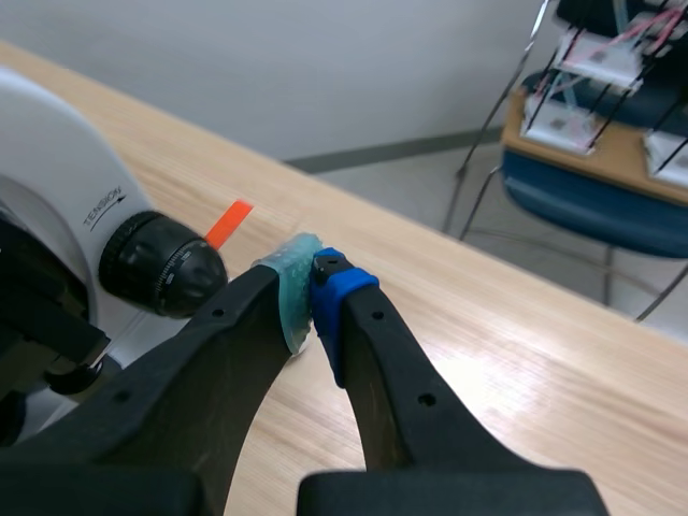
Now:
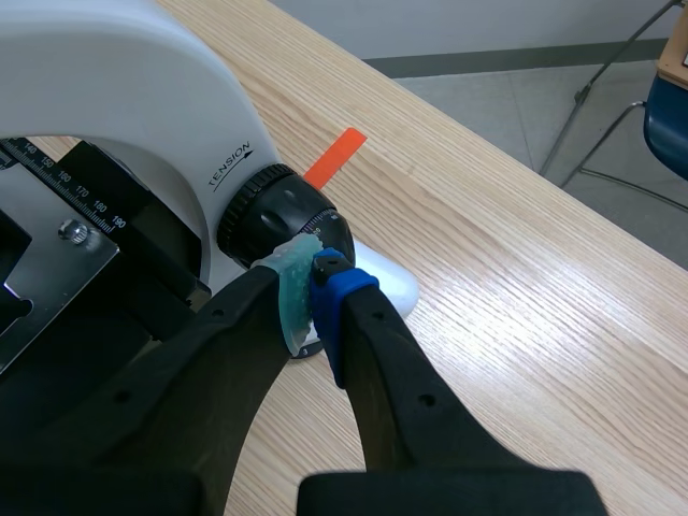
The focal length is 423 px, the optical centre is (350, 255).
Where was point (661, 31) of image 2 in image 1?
[501, 119]
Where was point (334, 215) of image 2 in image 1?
[203, 244]
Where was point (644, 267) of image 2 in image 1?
[504, 275]
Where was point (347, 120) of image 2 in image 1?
[235, 196]
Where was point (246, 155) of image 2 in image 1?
[119, 200]
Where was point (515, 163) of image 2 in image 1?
[384, 211]
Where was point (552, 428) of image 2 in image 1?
hidden
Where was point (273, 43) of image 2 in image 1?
[162, 141]
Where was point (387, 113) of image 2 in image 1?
[270, 185]
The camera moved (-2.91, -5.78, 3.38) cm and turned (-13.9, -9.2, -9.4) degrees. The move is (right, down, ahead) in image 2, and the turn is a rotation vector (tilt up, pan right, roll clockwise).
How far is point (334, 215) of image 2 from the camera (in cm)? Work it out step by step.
Match in image 1: (203, 244)
Lens distortion: small
Corrected for the turn = (203, 244) rotated by (13.9, 9.2, 9.4) degrees = (283, 123)
Disparity in y = 123 - 215 = -92 px
Pixels from centre = 123 - 255 = -132 px
Depth = (focal length * move down - pixels from centre * move ahead) / disparity = (423 * (-5.78) - (-132) * 3.38) / (-92) = (-2444.94 - (-446.16)) / (-92) = -1998.78 / (-92) = 21.7 cm
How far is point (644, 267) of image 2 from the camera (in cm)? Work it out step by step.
Match in image 1: (504, 275)
Lens distortion: small
Corrected for the turn = (504, 275) rotated by (13.9, 9.2, 9.4) degrees = (592, 203)
Disparity in y = 203 - 267 = -64 px
Pixels from centre = 203 - 255 = -52 px
Depth = (focal length * move down - pixels from centre * move ahead) / disparity = (423 * (-5.78) - (-52) * 3.38) / (-64) = (-2444.94 - (-175.76)) / (-64) = -2269.18 / (-64) = 35.5 cm
